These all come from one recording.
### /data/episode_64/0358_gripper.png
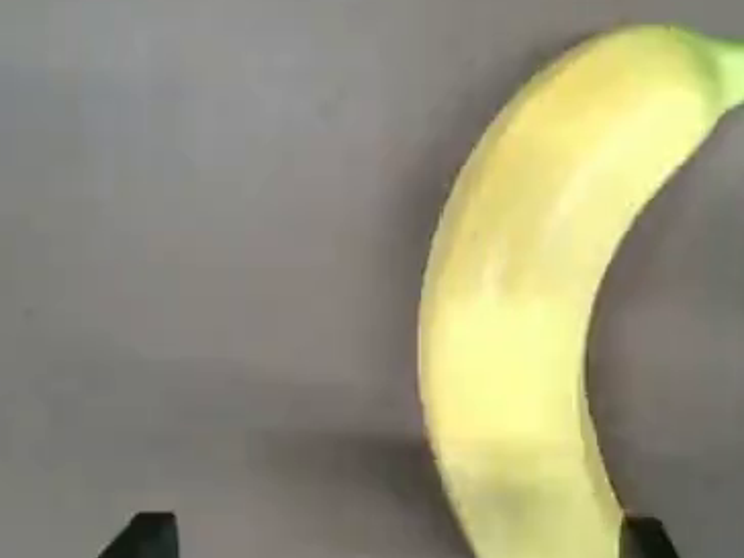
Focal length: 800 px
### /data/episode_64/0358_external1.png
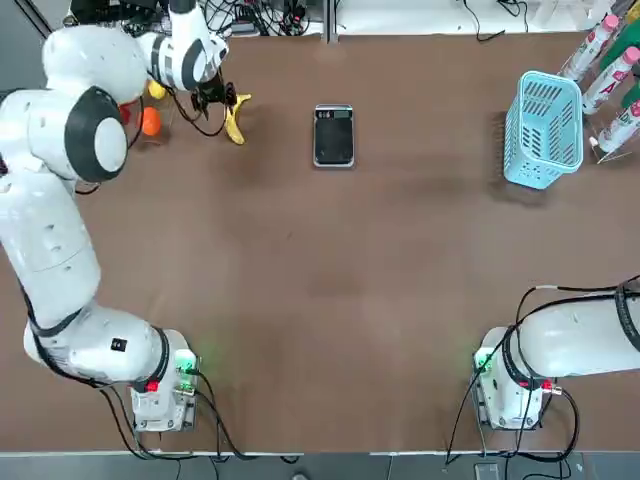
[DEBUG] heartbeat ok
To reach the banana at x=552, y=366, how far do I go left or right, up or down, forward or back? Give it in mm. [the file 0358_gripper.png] 32 mm right, 27 mm up, 28 mm forward
